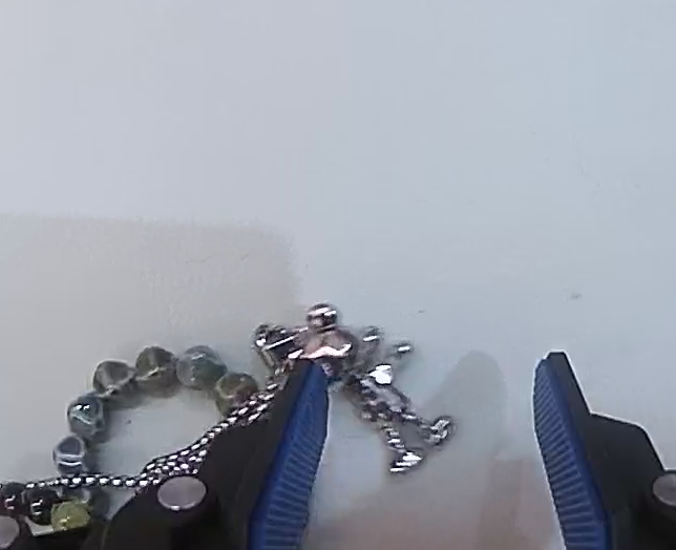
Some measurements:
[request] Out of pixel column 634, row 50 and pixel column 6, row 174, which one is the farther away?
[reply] The farther one is pixel column 634, row 50.
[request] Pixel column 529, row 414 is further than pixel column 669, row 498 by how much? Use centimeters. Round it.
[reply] Around 7 cm, I think.
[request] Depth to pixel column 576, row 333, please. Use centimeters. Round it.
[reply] Estimated at 15 cm.
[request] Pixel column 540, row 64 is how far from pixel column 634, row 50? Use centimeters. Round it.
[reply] About 3 cm, straight-line.
